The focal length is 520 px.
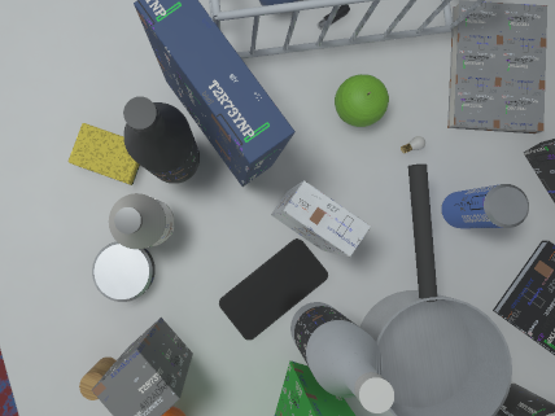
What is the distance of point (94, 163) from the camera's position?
71.8 centimetres

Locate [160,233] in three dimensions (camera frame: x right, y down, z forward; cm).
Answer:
(-14.5, 3.1, 62.5)

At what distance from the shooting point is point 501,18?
79.0cm

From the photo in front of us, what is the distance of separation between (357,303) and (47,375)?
1.500ft

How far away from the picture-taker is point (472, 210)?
69.3cm

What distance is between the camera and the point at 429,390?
77.6 centimetres

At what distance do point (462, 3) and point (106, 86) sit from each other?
1.741ft

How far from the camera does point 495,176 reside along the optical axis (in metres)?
0.802

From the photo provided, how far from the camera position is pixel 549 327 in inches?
30.82

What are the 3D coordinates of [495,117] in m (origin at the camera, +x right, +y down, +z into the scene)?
(0.303, -0.130, 0.783)

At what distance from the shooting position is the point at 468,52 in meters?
0.783

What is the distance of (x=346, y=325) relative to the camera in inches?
23.00

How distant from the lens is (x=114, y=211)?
0.609 m

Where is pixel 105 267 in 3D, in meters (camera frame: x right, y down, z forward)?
(-0.241, 0.083, 0.707)
